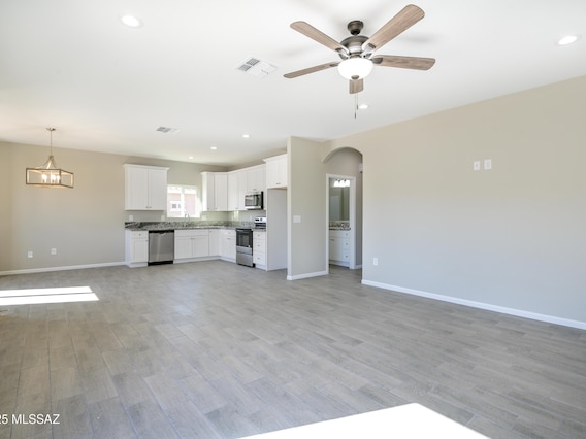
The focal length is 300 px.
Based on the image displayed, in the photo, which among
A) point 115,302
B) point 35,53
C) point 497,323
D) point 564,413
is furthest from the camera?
point 115,302

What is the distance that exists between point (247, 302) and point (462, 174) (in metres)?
3.48

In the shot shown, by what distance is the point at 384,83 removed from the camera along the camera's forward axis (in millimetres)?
3387

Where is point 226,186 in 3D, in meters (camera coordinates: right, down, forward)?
(-1.91, -0.97, 8.84)

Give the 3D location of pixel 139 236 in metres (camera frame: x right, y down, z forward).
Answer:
(-3.62, 0.40, 7.29)

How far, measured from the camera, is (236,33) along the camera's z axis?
2.50m

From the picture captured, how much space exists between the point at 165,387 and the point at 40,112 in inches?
179

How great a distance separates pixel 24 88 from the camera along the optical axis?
144 inches

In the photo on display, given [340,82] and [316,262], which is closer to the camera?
[340,82]

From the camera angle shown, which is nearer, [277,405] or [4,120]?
[277,405]

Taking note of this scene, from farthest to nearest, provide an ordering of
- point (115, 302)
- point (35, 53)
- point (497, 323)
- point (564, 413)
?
point (115, 302), point (497, 323), point (35, 53), point (564, 413)

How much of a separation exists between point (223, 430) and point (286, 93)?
3.38m

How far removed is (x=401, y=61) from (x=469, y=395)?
2.51m

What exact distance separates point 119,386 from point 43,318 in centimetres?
227

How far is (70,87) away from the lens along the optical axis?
11.8ft

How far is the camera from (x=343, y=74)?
240cm

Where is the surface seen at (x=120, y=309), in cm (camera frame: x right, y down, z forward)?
(-223, 117, 400)

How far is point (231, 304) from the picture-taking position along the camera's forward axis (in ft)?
13.8

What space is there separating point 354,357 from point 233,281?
341 centimetres

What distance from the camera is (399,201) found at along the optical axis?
487cm

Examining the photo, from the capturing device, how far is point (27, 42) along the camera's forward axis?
2.69 meters

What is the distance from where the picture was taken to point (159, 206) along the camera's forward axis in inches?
308

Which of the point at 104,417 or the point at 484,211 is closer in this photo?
the point at 104,417
